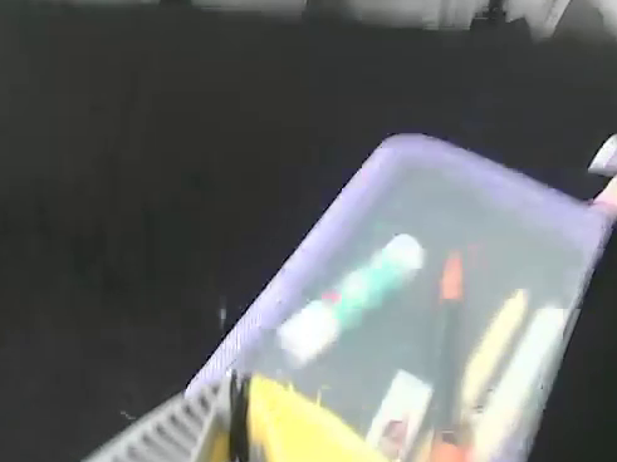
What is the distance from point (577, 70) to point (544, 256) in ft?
0.625

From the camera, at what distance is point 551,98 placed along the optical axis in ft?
1.360

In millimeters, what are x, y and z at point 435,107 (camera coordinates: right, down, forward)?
(85, -83, 393)

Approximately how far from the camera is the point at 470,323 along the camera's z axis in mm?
292

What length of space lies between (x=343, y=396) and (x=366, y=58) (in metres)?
0.257

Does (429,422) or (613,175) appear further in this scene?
(613,175)

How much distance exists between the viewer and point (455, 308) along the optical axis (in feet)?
0.971

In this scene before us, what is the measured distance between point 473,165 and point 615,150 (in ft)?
0.343

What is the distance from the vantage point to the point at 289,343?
270mm

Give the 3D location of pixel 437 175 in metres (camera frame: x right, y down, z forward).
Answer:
(0.077, -0.033, 0.348)

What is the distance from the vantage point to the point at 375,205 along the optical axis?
32.8cm

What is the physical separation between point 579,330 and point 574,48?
26.1cm

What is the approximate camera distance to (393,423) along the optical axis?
10.00 inches

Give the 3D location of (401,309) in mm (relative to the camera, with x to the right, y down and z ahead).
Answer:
(47, 40, 291)

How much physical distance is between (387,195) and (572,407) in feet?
0.463

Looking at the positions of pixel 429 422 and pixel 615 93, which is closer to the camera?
pixel 429 422

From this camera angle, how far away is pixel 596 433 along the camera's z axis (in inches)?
10.32

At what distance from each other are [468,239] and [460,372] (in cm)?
8.1

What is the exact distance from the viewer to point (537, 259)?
1.052 feet

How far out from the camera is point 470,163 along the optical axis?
0.354 metres
